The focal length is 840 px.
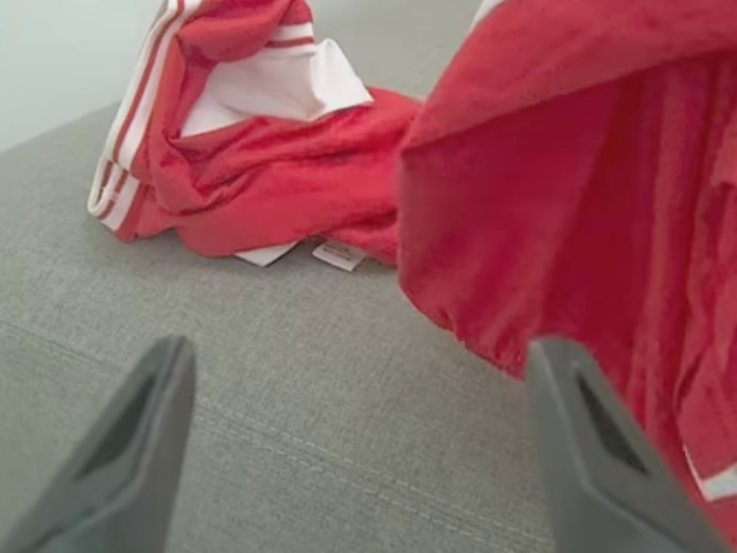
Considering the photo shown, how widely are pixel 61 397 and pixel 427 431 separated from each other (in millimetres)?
193

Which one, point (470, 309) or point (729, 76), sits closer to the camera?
point (729, 76)

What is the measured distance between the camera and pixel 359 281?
44.5cm

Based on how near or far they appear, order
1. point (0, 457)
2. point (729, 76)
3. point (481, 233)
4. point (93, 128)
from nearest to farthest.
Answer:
point (729, 76)
point (481, 233)
point (0, 457)
point (93, 128)

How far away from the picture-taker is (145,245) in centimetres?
46.7

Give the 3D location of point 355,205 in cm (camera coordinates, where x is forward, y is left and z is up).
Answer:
(43.7, 0.6, 3.6)

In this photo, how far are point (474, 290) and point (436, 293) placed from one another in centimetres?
1.3

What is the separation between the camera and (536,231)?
0.27 m

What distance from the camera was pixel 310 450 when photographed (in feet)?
1.25

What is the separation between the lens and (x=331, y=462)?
0.38m

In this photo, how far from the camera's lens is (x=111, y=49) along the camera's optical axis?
821 mm

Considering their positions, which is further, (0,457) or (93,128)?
(93,128)

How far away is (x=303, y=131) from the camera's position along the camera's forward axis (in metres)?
0.44

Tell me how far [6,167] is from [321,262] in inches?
9.56

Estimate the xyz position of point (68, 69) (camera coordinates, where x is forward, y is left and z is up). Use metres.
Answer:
(0.782, 0.279, 0.193)

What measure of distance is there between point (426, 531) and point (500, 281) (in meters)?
0.14

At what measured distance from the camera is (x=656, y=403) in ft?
0.82

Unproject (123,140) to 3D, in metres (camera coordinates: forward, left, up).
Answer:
(0.411, 0.120, 0.067)

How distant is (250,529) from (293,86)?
22.4cm

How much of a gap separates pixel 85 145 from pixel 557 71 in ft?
1.39

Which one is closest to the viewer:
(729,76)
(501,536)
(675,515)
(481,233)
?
(675,515)

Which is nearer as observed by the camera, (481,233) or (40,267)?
(481,233)

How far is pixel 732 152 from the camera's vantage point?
8.57 inches
